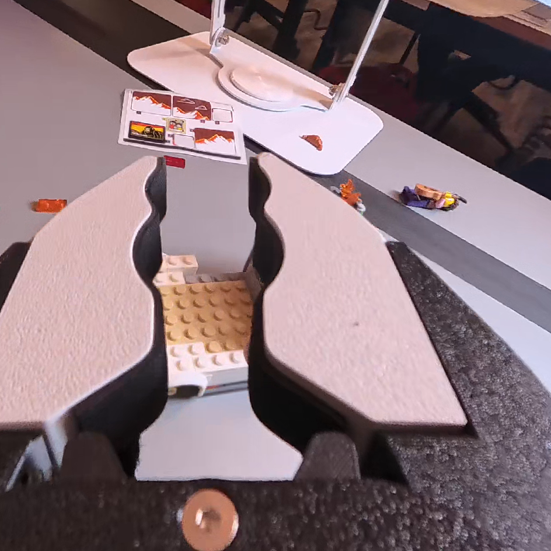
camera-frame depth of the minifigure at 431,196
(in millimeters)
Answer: 377 millimeters
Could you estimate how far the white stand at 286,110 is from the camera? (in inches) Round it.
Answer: 16 inches
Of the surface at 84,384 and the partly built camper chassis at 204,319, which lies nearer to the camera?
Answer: the surface at 84,384
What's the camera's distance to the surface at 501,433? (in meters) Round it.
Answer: 0.07 meters
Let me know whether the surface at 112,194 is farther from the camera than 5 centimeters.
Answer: yes
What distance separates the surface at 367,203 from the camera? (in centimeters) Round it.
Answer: 37 centimeters
